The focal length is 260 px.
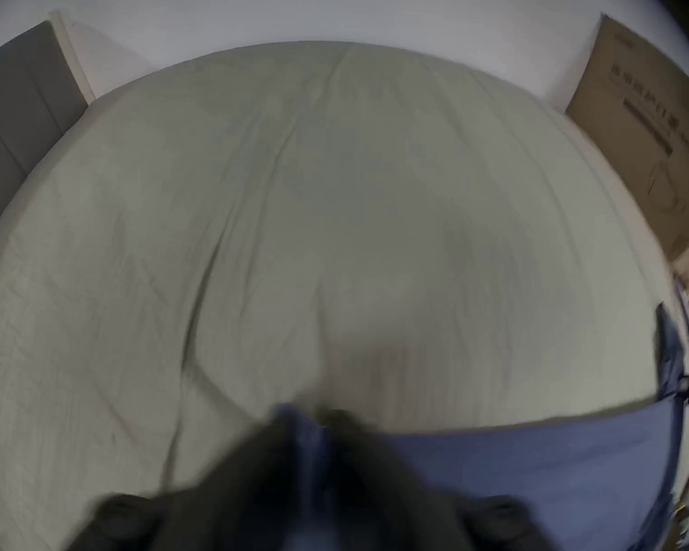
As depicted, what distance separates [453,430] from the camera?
11.3cm

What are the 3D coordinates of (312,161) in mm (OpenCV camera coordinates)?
(-24, -93, 194)

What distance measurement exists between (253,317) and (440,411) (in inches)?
4.33

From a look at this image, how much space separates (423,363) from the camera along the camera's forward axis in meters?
0.126

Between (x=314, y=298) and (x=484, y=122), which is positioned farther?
(x=484, y=122)

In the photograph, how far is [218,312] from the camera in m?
0.124

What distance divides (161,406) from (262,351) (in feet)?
0.205

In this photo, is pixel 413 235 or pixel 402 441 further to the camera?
pixel 413 235

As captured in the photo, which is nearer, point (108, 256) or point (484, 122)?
point (108, 256)

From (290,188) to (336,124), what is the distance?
0.354 feet

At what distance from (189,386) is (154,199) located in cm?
15.1

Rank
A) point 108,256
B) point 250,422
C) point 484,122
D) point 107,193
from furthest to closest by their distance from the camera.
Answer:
point 484,122 > point 107,193 > point 108,256 > point 250,422

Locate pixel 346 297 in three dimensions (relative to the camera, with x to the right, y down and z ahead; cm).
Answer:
(0.1, 1.2, 13.9)

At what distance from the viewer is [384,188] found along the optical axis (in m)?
0.186

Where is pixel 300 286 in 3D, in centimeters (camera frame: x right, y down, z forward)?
(-2.4, 0.6, 13.8)

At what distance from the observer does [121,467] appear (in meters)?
0.071

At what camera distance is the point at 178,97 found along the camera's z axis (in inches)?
10.89

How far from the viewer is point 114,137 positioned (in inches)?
8.72

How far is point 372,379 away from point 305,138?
204 millimetres

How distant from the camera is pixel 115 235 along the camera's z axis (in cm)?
14.1

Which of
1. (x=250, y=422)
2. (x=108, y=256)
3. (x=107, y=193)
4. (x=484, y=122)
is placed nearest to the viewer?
(x=250, y=422)

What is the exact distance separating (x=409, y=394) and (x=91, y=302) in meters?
0.206

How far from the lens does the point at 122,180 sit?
173 millimetres
